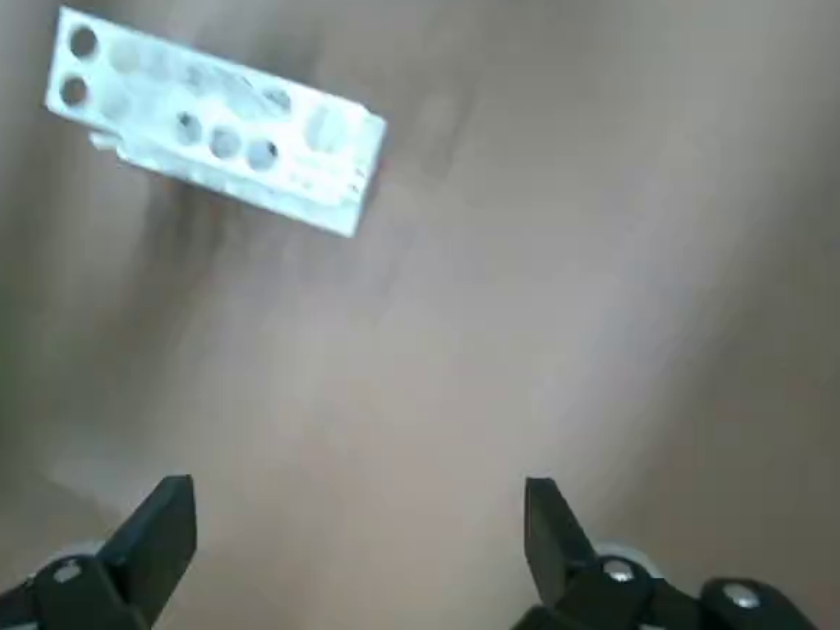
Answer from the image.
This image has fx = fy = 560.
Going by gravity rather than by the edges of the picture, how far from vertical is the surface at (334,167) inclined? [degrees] 87
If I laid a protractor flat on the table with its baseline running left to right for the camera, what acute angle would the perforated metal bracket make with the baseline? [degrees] 19
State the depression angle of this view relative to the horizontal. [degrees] 75
